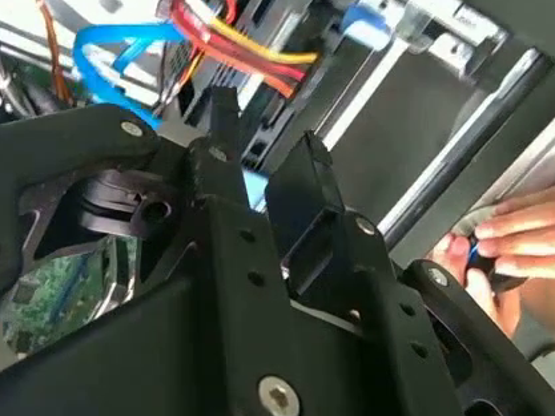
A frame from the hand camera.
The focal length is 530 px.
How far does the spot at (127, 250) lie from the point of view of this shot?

36 cm.

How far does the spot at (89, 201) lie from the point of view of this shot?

11 cm.

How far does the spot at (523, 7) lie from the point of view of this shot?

18 cm.

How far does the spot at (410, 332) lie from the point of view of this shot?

9 cm.

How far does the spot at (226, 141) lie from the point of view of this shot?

12 cm.

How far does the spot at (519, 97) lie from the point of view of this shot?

20 cm.

